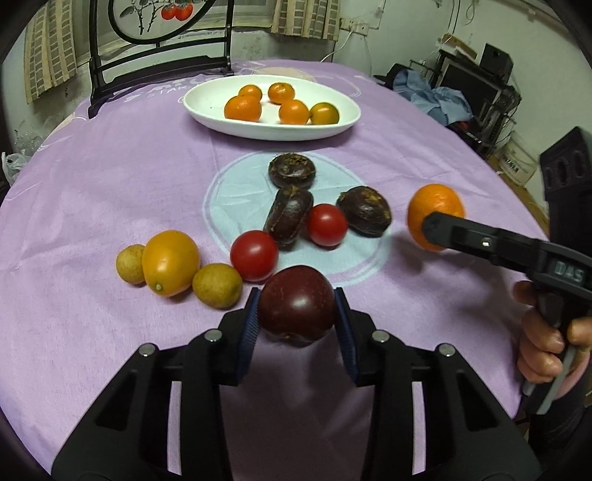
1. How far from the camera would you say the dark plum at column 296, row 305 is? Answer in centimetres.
9.8
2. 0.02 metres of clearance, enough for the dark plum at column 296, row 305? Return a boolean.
false
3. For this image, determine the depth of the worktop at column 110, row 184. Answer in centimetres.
17.4
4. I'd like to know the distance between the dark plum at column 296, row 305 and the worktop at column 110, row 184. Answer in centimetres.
22.3
